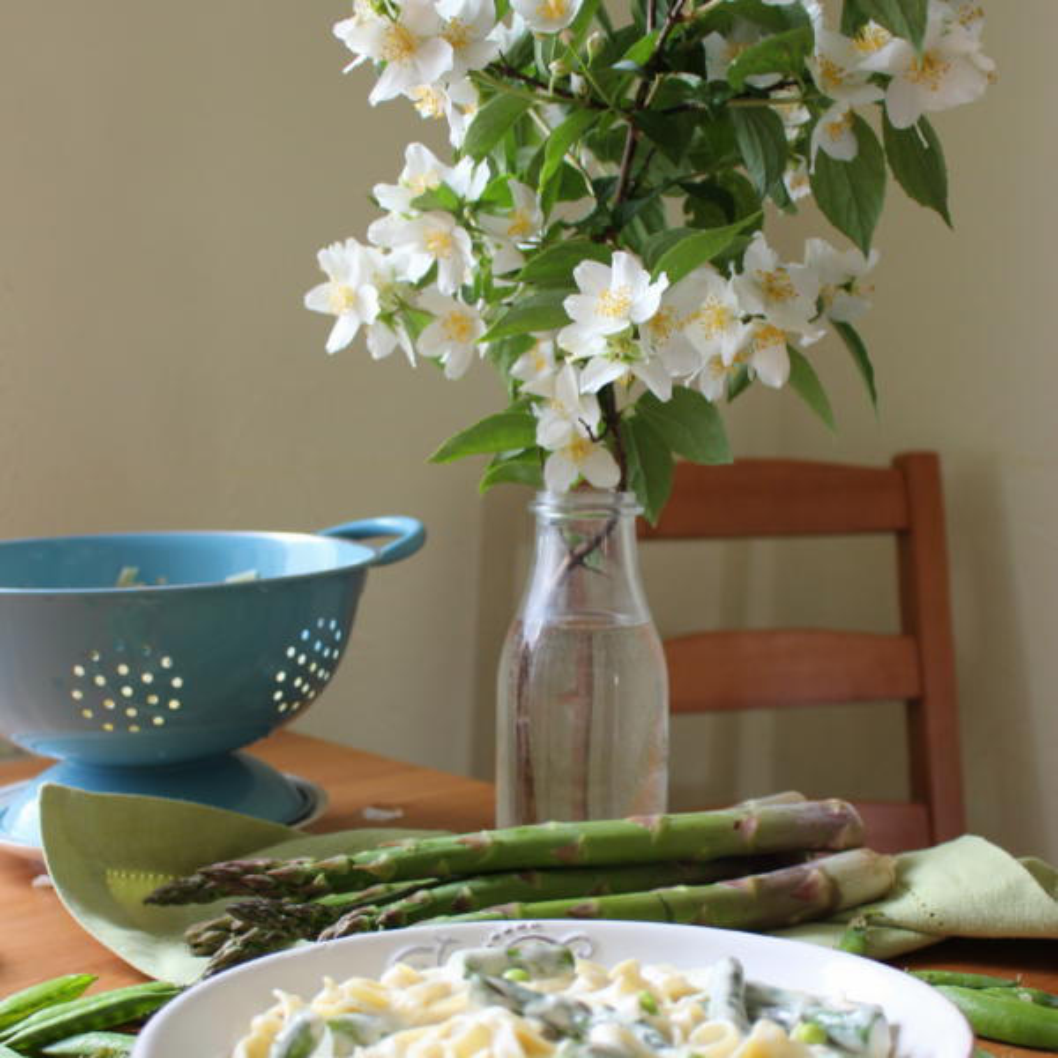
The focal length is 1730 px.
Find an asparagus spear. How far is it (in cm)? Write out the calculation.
Pixel: (538, 849)
Endpoints: (147, 901), (861, 822)
Apparent span = sqrt((861 - 147)^2 + (901 - 822)^2) = 718 px
Physical span ≈ 23.8 cm
Distance = focal length * physical span / apparent span = 1730 * 23.8 / 718 = 57.3 cm
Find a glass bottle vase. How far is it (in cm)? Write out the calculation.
Pixel: (582, 672)
Endpoints: (579, 817), (589, 489)
Apparent span = sqrt((589 - 579)^2 + (817 - 489)^2) = 328 px
Physical span ≈ 11.8 cm
Distance = focal length * physical span / apparent span = 1730 * 11.8 / 328 = 62.2 cm
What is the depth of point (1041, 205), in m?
1.167
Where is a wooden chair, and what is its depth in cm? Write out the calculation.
Pixel: (836, 653)
Endpoints: (748, 459), (953, 836)
Apparent span = sqrt((953 - 748)^2 + (836 - 459)^2) = 429 px
Physical span ≈ 27.0 cm
Distance = focal length * physical span / apparent span = 1730 * 27.0 / 429 = 108.9 cm
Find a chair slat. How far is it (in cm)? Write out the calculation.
Pixel: (780, 501)
Endpoints: (642, 522), (907, 498)
Apparent span = sqrt((907 - 642)^2 + (522 - 498)^2) = 266 px
Physical span ≈ 16.8 cm
Distance = focal length * physical span / apparent span = 1730 * 16.8 / 266 = 109.3 cm
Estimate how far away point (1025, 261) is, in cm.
118.1
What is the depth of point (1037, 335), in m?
1.173
